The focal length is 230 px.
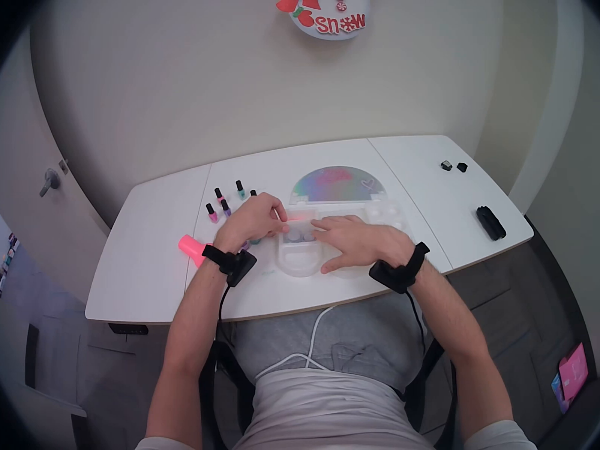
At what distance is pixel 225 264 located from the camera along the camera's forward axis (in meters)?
0.36

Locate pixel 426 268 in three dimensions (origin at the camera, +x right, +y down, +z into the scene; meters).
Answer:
(0.187, 0.065, 0.301)

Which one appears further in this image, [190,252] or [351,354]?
[190,252]

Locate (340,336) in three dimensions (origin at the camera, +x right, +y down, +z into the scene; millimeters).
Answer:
(80, 225, 423)

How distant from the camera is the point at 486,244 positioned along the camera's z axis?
1.467 feet

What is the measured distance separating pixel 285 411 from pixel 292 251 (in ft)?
1.05

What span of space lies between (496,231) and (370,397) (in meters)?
0.51

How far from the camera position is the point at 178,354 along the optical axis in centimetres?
29.1

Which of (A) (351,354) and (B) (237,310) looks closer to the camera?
(A) (351,354)

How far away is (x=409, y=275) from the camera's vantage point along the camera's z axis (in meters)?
0.30

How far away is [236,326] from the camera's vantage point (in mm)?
513

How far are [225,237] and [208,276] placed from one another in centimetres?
7.2

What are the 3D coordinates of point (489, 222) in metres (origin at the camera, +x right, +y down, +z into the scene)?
(0.509, -0.009, 0.470)

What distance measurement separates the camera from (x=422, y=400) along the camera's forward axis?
0.41 meters

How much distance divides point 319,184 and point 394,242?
363 mm

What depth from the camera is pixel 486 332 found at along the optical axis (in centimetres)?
77.7

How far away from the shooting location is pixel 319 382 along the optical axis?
1.101 ft

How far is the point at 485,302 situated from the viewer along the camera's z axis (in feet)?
3.22

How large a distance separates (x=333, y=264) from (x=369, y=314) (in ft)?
0.57

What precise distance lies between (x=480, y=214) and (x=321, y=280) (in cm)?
47.8
